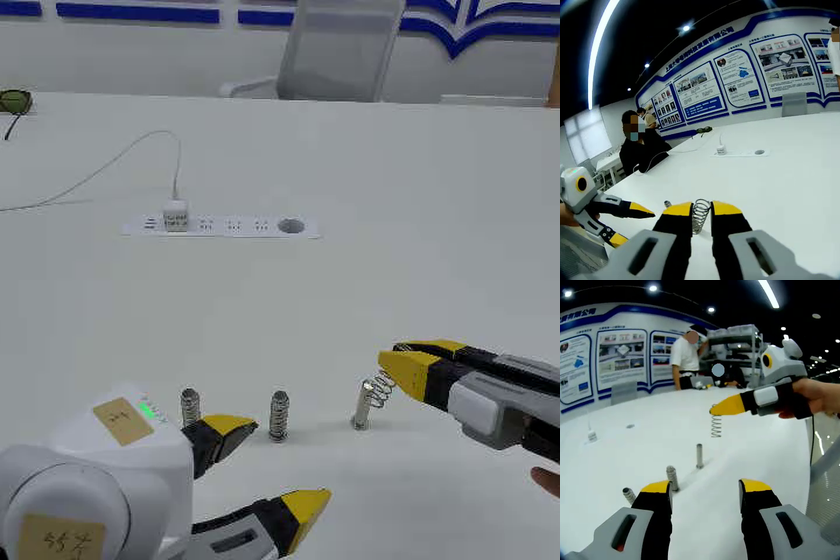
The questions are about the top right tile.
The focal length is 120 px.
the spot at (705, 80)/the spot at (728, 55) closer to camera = the spot at (728, 55)
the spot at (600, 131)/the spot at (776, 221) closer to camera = the spot at (776, 221)
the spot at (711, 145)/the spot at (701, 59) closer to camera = the spot at (711, 145)
